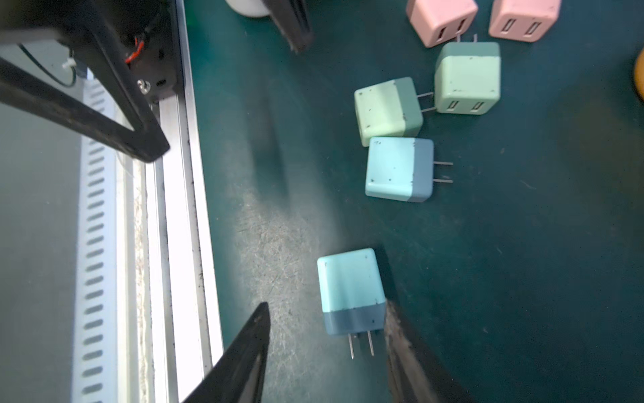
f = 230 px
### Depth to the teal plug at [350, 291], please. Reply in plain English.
0.148 metres, roughly.

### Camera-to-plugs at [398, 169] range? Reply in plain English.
0.162 metres, roughly.

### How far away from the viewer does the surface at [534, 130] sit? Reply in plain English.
About 0.181 metres from the camera.

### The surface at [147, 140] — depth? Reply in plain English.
It's 0.113 metres away.

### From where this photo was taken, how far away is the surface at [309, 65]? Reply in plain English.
Estimated at 0.224 metres.

